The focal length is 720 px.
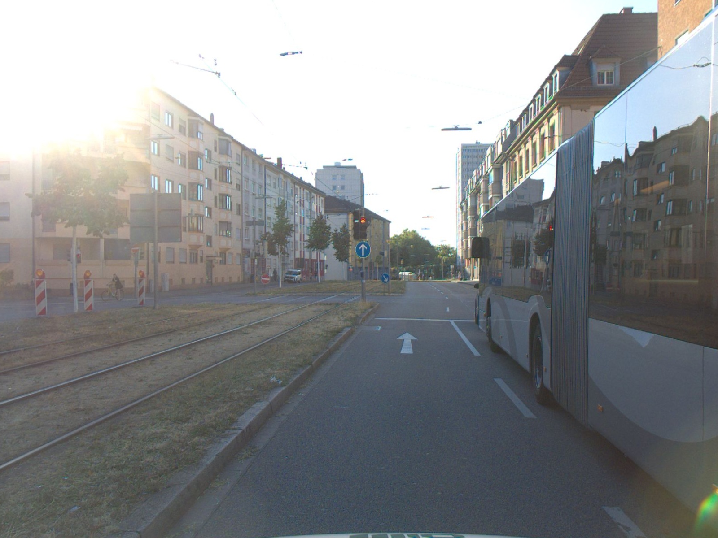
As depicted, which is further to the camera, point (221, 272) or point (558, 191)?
point (221, 272)

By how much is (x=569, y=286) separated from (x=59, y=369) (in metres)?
7.97

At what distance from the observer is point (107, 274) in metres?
52.8

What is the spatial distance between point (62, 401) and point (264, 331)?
10.0 m

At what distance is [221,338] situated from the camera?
53.9 feet

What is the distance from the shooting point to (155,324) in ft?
68.9

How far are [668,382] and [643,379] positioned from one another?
17.6 inches

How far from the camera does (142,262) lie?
182 feet

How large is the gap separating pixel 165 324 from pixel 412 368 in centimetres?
1147

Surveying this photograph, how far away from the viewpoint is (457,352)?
46.4 ft

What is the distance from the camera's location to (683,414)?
4.08 metres

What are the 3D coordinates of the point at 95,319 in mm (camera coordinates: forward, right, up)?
(21596, -7817, -1442)

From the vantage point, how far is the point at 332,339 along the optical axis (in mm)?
14795

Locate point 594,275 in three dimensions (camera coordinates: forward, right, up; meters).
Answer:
(6.21, 2.03, -0.06)

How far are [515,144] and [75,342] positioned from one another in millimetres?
49123

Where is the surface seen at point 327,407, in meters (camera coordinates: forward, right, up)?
(8.06, -0.34, -1.47)

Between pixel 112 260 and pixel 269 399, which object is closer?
pixel 269 399

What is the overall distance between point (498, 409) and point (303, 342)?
6.79 m

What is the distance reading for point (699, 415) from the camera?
383 cm

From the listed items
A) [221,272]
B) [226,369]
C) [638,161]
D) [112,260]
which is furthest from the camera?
[221,272]

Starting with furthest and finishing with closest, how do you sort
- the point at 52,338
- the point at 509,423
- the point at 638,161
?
the point at 52,338
the point at 509,423
the point at 638,161

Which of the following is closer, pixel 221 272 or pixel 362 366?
pixel 362 366

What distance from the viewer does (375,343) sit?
15681 millimetres
